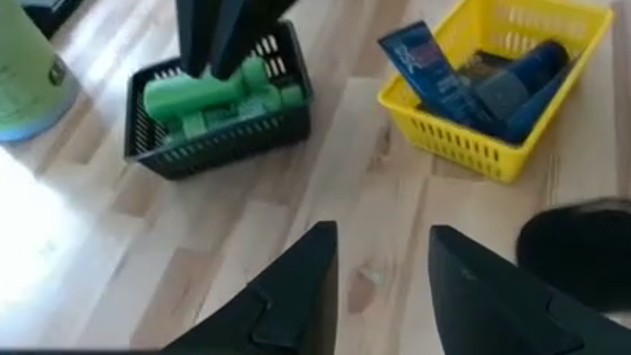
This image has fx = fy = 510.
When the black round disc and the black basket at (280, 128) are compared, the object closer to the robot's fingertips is the black round disc.
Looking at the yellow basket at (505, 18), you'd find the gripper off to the left in this shot.
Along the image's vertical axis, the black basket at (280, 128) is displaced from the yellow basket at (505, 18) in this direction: down.
